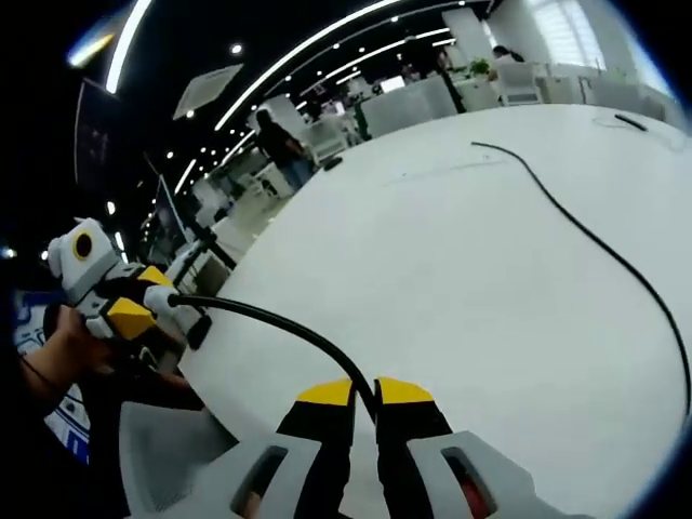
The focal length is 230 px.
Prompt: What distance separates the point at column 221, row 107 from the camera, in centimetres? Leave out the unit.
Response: 321.5

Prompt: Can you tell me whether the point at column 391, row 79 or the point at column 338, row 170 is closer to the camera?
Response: point at column 338, row 170

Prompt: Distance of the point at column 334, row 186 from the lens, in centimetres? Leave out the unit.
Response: 70.8

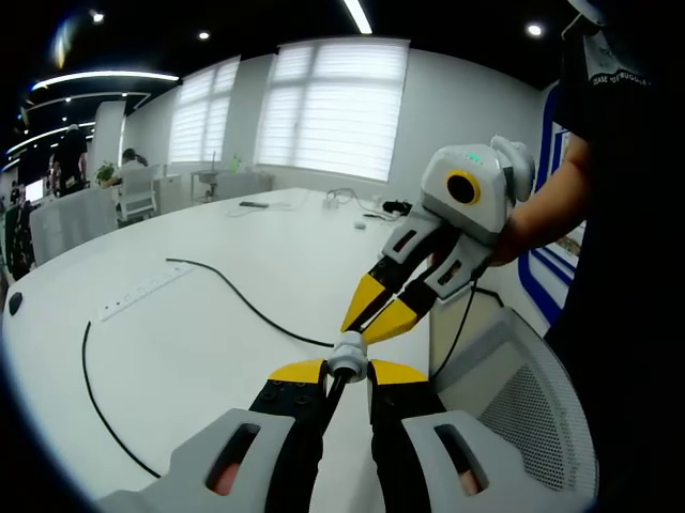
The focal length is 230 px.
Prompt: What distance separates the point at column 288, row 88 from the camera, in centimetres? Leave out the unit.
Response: 222.5

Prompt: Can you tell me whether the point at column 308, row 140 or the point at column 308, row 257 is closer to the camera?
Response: point at column 308, row 257

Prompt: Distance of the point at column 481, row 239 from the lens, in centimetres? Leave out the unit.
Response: 16.3

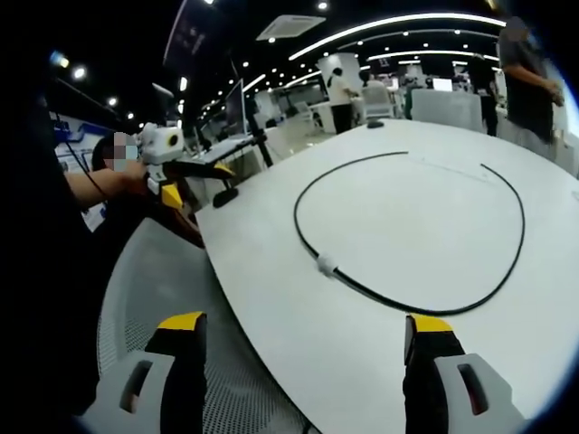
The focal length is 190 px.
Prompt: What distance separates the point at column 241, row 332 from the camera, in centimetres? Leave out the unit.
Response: 23.8

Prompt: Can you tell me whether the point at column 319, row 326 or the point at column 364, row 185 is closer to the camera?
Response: point at column 319, row 326

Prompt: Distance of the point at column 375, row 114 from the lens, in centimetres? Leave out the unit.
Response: 245.0

